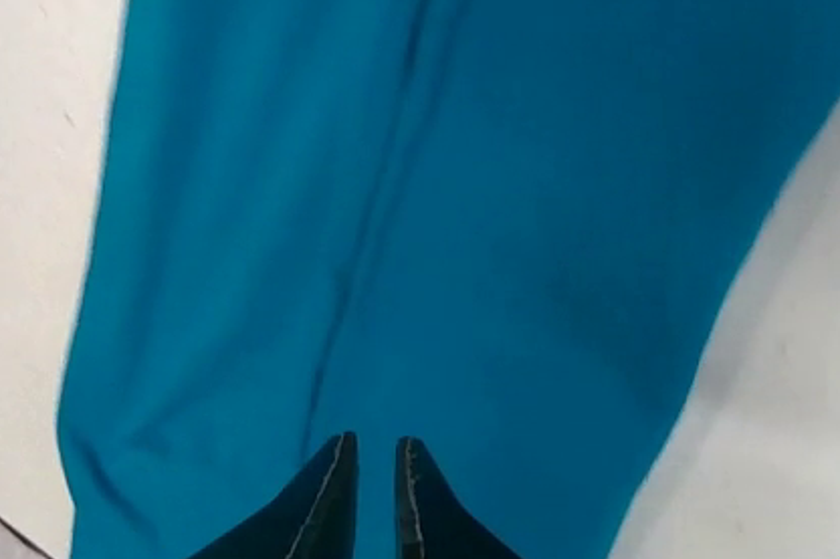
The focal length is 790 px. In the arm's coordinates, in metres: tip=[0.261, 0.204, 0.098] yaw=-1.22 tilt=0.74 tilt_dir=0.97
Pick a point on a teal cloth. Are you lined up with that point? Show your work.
Teal cloth: pixel (459, 134)
Where the gripper would land if lowered vertically: (517, 355)
Gap right in the picture ≈ -0.017 m
Gap up in the picture ≈ 0.057 m
Picture right, in the arm's axes = (cos(yaw), sin(yaw)) = (cos(-1.22), sin(-1.22)) = (0.344, -0.939)
Picture up, in the arm's axes = (-sin(yaw), cos(yaw)) = (0.939, 0.344)
Move = gap right × picture right + gap up × picture up = -0.017 × (0.344, -0.939) + 0.057 × (0.939, 0.344) = (0.048, 0.036) m
Target = tip + move = (0.261, 0.204) + (0.048, 0.036) = (0.309, 0.240) m
Length of the move = √(0.048² + 0.036²) = 0.060 m
Lined up (within 0.02 m)? 0.060 ≥ 0.02, so no
